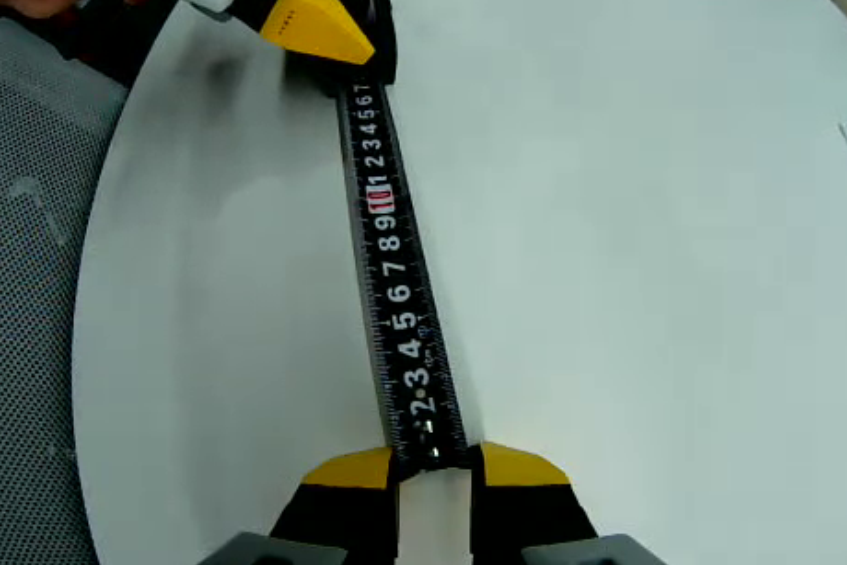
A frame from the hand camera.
Input: How wide is the blade from the gripper's point of view, in centimetres?
Output: 2.2 centimeters
